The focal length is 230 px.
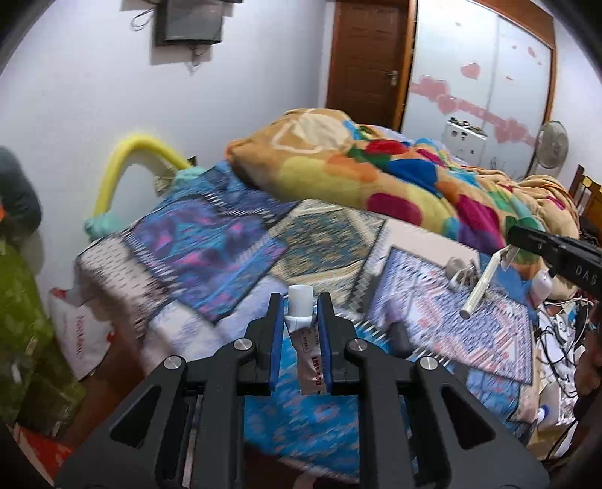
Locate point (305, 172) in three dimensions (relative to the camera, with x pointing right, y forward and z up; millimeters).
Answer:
(9, 545, 173)

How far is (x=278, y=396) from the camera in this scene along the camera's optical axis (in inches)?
8.52

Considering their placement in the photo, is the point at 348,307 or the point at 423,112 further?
the point at 423,112

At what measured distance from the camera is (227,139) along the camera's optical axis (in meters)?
1.394

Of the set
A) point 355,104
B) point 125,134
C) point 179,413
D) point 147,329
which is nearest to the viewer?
point 179,413

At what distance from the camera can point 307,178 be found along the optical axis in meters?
0.540

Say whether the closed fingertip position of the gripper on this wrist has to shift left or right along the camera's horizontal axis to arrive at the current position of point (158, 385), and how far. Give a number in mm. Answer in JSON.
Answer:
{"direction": "left", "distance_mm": 45}

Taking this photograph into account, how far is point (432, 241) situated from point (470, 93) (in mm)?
2020

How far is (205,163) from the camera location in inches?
50.75

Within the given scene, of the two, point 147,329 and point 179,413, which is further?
point 147,329

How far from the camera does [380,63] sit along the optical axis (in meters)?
1.920

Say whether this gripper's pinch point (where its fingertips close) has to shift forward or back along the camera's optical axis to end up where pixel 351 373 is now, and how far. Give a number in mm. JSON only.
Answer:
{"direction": "back", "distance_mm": 62}

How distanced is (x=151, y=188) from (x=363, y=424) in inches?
49.06

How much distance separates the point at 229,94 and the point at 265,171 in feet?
3.482

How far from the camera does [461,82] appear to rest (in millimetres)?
1284

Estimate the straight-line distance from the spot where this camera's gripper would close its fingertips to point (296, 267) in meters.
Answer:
0.221

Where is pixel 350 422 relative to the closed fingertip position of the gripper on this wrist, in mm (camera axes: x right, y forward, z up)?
(61, 86, -185)

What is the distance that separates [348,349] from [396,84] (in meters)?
2.860

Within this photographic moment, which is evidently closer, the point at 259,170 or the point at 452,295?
the point at 452,295

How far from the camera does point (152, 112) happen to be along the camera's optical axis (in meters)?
0.795

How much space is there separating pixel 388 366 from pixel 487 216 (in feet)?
1.920

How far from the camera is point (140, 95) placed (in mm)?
687

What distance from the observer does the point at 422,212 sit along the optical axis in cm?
48.2

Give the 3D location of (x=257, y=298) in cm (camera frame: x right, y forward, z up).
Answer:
(-6.0, 30.1, -7.4)

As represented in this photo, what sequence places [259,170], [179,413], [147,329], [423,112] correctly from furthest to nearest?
[423,112] > [259,170] > [147,329] > [179,413]

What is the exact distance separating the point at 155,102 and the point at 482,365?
1.386m

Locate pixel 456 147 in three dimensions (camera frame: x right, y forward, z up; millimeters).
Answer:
(1212, 1392, 746)
